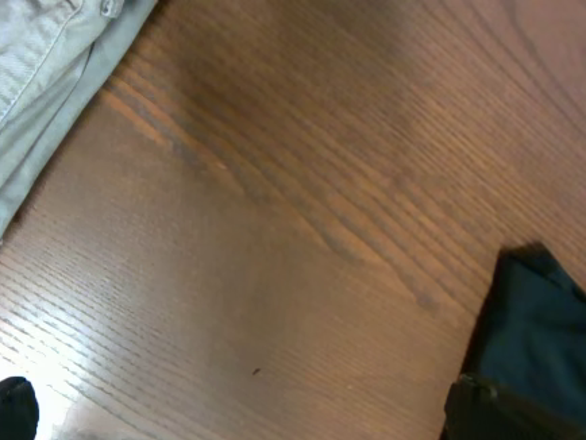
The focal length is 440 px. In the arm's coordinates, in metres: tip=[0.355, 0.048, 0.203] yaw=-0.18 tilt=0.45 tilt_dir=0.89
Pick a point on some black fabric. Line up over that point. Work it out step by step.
Black fabric: at (551, 348)
Where the gripper would land: (171, 271)
Error right in the image: about 0.319 m
Error up in the image: about -0.071 m
Image right, in the arm's axes = (cos(yaw), sin(yaw)) = (cos(-0.18), sin(-0.18)) = (0.984, -0.179)
Image up, in the arm's axes = (-sin(yaw), cos(yaw)) = (0.179, 0.984)
Move = error right * image right + error up * image up = 0.319 * (0.984, -0.179) + (-0.071) * (0.179, 0.984) = (0.301, -0.127) m
Goal = tip + move = (0.355, 0.048) + (0.301, -0.127) = (0.656, -0.079) m
Length of the move = sqrt(0.301^2 + (-0.127)^2) = 0.327 m
Lined up to begin with (within 0.02 m)? 0.327 >= 0.02, so no
